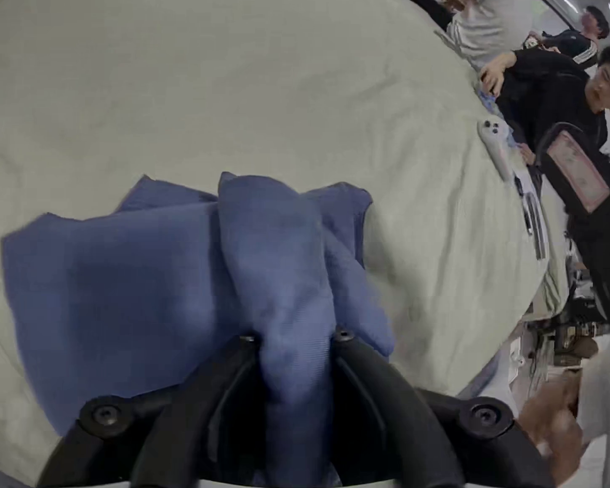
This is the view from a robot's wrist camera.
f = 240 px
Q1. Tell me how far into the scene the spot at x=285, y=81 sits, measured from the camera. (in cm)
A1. Looks like 18.5 cm.

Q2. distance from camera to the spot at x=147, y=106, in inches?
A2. 5.1 in from the camera.

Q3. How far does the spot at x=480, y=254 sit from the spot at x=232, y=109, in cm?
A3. Looks like 32.2 cm.

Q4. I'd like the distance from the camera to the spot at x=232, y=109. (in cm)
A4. It's 15.8 cm away.

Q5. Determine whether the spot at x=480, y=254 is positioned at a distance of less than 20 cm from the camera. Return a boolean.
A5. false

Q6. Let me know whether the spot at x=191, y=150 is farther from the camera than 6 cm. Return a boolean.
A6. true

